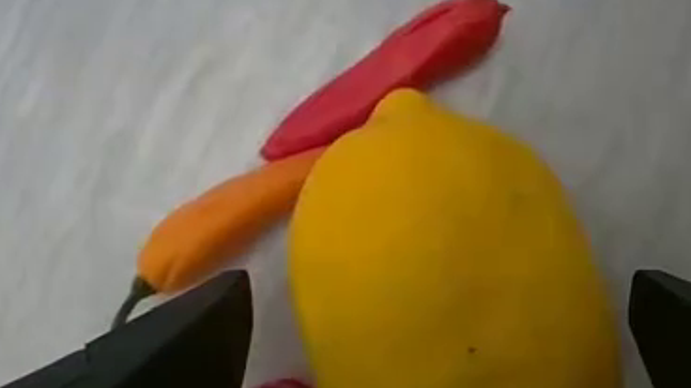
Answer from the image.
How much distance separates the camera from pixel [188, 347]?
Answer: 83mm
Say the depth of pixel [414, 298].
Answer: 80mm
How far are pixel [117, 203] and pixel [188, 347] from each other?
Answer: 61mm
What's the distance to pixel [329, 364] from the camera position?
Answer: 86mm
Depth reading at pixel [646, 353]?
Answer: 101mm
